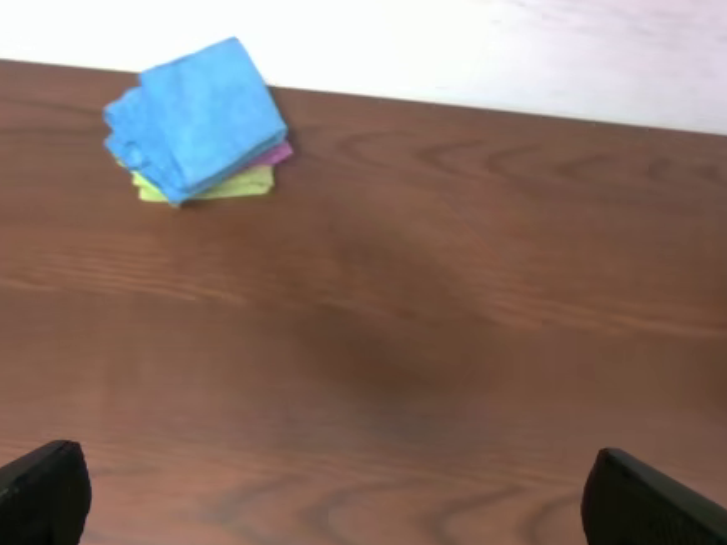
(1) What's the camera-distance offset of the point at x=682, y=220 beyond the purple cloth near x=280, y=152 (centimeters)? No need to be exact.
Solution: Roughly 11cm farther from the camera.
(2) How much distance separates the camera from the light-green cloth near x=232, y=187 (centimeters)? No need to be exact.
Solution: The light-green cloth near x=232, y=187 sits about 65cm away.
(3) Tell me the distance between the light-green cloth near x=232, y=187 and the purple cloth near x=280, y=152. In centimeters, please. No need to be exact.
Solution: It comes to 7cm.
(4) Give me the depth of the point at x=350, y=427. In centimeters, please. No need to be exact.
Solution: The point at x=350, y=427 sits about 56cm away.
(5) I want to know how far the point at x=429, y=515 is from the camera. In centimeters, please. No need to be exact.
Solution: It's 53cm away.
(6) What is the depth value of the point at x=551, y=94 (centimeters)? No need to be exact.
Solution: The depth is 83cm.
